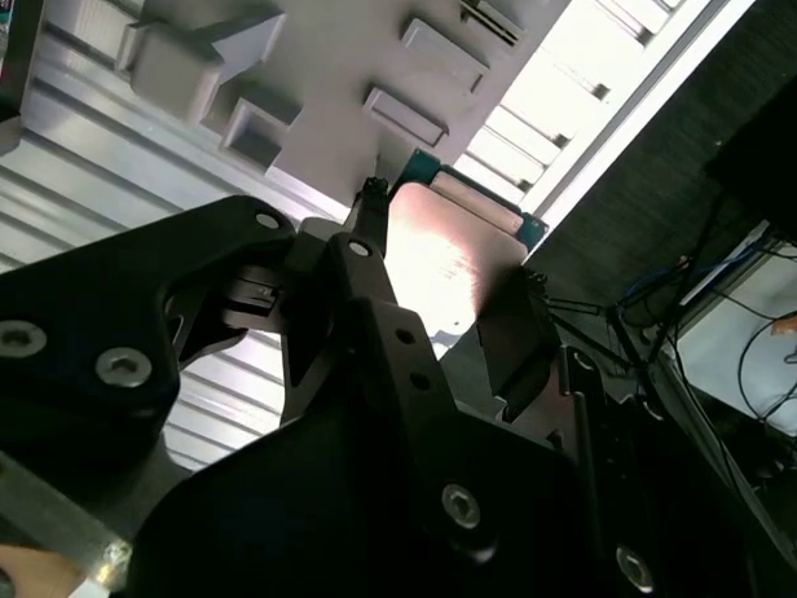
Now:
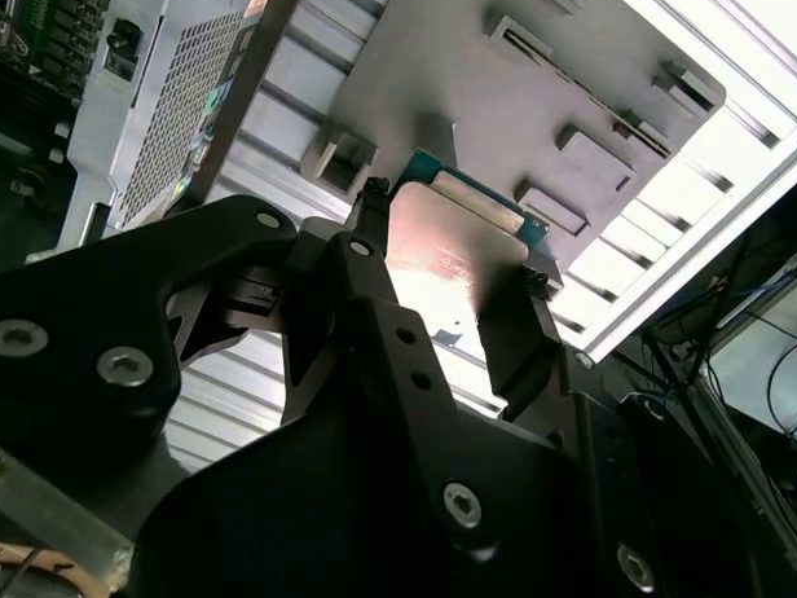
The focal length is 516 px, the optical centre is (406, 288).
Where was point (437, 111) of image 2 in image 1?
[263, 2]
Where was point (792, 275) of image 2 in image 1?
[756, 248]
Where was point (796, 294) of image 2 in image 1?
[764, 271]
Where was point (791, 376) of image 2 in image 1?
[761, 358]
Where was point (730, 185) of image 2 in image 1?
[606, 92]
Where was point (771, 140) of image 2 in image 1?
[646, 37]
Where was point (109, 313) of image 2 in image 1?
on the gripper
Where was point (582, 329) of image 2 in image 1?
hidden
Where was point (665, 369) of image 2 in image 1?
[627, 348]
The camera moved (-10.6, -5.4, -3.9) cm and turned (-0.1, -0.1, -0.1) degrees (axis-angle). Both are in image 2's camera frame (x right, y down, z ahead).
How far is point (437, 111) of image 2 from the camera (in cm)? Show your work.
Same point in image 1: (263, 2)
Lens distortion: small
With the camera's turn undone = (263, 2) rotated by (0.1, 0.1, 0.1) degrees = (264, 1)
Disparity in x = 264 - 437 = -173 px
Pixels from centre = 264 - 406 = -142 px
Depth = (focal length · move right - pixels from centre · move ahead) / disparity = (516 · (-10.6) - (-142) · (-3.9)) / (-173) = (-5469.6 - 553.8) / (-173) = -6023.4 / (-173) = 34.8 cm
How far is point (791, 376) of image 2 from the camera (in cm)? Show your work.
Same point in image 1: (761, 358)
Lens distortion: small
With the camera's turn undone = (761, 358) rotated by (0.1, 0.1, 0.1) degrees = (762, 358)
Disparity in x = 762 - 791 = -29 px
Pixels from centre = 762 - 406 = 356 px
Depth = (focal length · move right - pixels from centre · move ahead) / disparity = (516 · (-10.6) - 356 · (-3.9)) / (-29) = (-5469.6 - (-1388.4)) / (-29) = -4081.2 / (-29) = 140.7 cm
